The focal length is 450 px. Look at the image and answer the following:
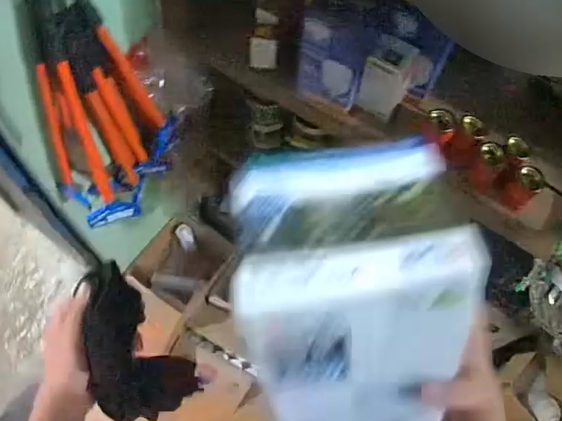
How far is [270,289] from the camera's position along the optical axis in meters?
0.219

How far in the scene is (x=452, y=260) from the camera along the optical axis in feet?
0.704

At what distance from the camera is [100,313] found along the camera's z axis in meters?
0.387

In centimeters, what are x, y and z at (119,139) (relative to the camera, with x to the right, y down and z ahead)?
(-31.3, -13.3, 83.4)

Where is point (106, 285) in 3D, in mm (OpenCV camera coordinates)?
(-160, 73, 394)

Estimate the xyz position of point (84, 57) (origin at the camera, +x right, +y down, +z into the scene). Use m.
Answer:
(-0.304, -0.232, 0.623)

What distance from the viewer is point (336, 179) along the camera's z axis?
0.887ft

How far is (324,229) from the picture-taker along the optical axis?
24.1 cm

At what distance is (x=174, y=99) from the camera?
0.960 meters

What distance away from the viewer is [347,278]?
0.710 ft

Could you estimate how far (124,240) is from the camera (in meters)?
1.095

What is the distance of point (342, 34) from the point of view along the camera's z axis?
0.677 m
